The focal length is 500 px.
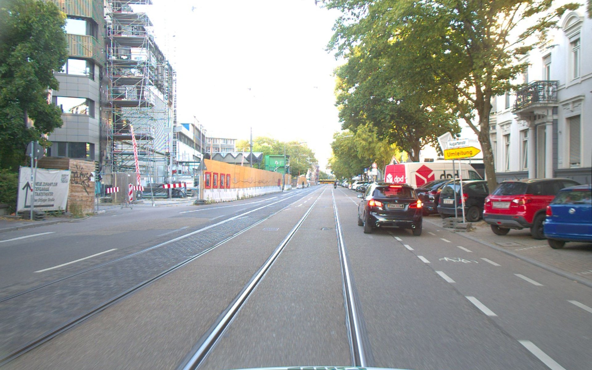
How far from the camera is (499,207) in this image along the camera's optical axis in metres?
14.2

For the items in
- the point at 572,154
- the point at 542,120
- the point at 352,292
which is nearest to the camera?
the point at 352,292

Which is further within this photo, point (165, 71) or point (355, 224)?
point (165, 71)

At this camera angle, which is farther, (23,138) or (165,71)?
(165,71)

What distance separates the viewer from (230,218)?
21.3 meters

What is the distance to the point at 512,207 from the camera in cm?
1380

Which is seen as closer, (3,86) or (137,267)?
(137,267)

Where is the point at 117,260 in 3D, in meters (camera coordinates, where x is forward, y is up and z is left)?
(9.90, -1.49, 3.65)

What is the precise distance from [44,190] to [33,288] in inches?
604

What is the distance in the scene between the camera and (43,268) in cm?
895

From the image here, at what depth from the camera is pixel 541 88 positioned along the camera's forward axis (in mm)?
25781

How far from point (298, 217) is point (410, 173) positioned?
6810 millimetres

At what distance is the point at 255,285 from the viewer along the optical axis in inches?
295

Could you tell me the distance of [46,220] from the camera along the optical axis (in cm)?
1996

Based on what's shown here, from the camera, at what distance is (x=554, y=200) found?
456 inches

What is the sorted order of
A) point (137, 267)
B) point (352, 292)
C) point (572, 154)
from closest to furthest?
point (352, 292)
point (137, 267)
point (572, 154)

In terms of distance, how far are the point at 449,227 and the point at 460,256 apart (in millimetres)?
7168

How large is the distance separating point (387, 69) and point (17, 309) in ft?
60.7

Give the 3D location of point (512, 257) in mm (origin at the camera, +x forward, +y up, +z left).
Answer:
(10608, -1539, -4511)

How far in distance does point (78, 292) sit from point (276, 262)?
376cm

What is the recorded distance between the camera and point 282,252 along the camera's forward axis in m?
11.1

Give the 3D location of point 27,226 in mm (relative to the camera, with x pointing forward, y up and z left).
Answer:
(18048, -1537, 9906)

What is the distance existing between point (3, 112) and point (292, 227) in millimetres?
12836
